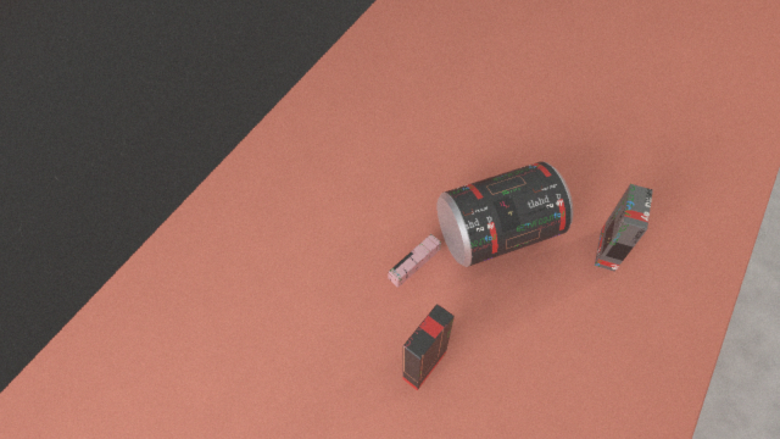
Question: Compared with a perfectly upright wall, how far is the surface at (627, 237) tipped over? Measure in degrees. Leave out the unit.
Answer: 0

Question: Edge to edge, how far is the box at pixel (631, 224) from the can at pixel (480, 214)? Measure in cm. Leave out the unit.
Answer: 3.5

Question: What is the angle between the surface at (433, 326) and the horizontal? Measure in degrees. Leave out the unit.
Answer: 0

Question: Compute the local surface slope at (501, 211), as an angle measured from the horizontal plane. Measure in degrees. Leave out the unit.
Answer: 23

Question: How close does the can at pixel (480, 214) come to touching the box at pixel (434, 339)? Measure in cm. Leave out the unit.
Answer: 7.2

